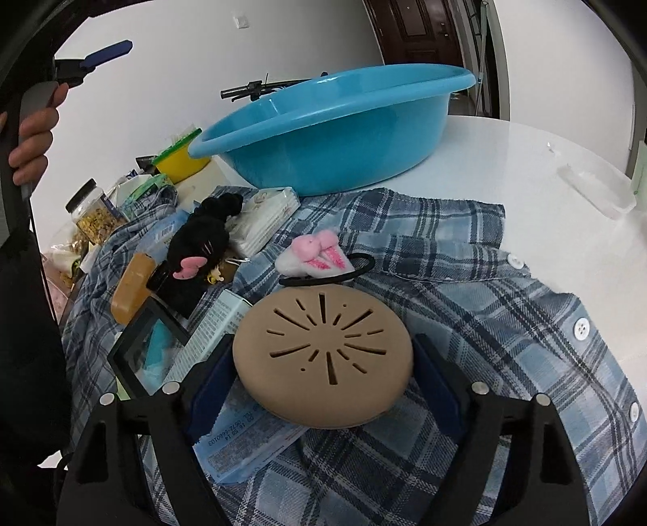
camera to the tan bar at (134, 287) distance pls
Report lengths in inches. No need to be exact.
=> 6 inches
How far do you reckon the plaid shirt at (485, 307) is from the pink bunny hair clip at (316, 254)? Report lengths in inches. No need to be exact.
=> 4 inches
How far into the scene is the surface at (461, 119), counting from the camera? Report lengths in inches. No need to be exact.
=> 11 inches
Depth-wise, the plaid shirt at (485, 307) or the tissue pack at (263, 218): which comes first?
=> the plaid shirt
